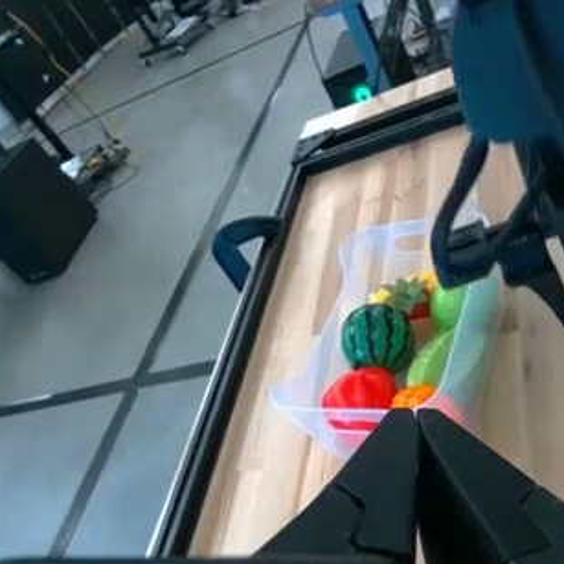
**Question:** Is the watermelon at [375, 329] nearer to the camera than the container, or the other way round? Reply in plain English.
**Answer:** The watermelon, I think.

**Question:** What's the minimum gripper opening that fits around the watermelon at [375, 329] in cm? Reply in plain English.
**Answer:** 5.5 cm

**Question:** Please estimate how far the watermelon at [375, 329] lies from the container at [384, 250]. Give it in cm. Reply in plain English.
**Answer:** The distance is about 19.4 cm.

